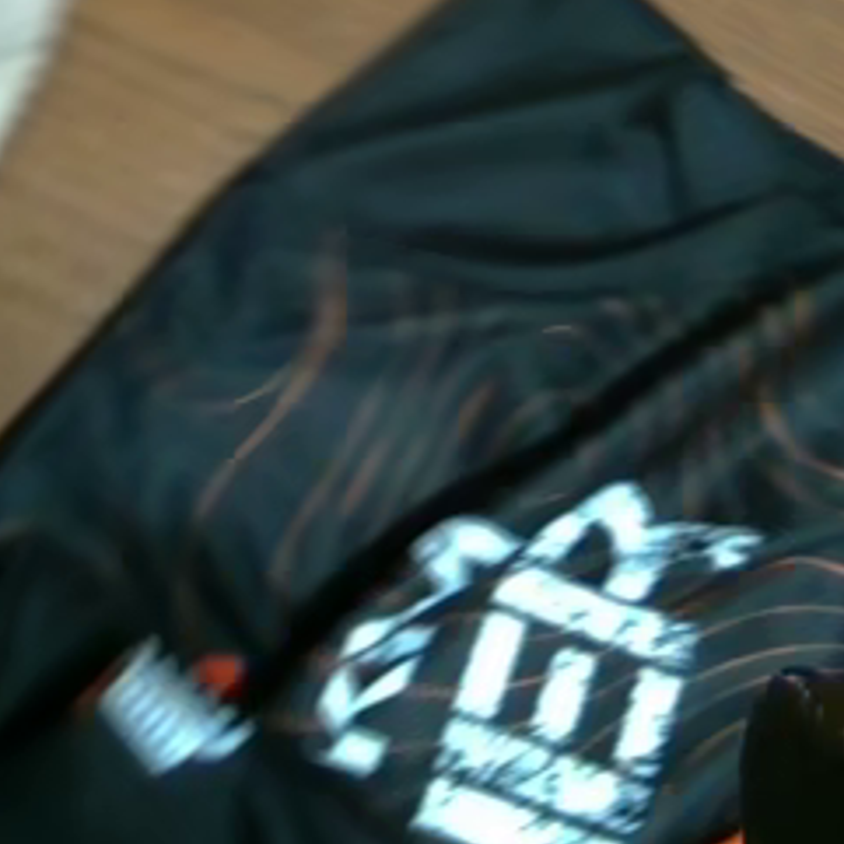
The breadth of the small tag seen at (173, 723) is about 1.9 cm.
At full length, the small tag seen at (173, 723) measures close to 2.8 cm.
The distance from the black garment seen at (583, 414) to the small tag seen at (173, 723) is 12.1 cm.
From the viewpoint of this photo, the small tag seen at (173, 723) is 25.0 cm away.
